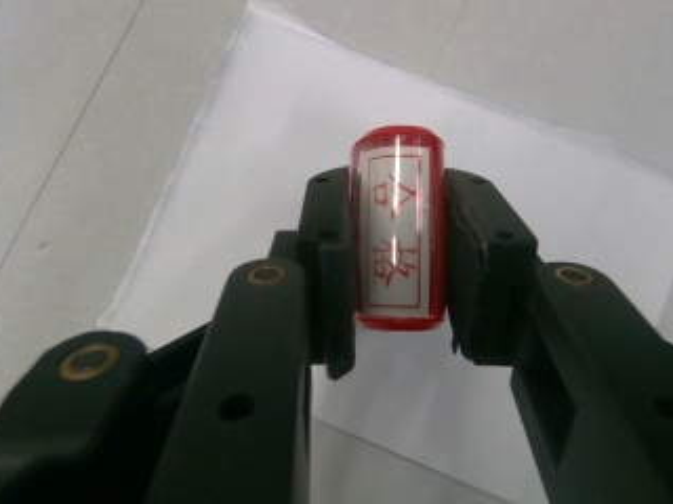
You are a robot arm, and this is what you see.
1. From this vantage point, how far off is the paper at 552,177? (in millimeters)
138mm
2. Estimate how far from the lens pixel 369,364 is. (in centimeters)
13.4cm
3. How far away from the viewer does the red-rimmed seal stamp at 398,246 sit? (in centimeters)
10.2cm
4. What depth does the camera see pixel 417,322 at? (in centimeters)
10.2cm
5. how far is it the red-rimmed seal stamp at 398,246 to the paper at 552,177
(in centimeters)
6.7cm
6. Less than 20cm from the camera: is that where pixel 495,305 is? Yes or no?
Yes
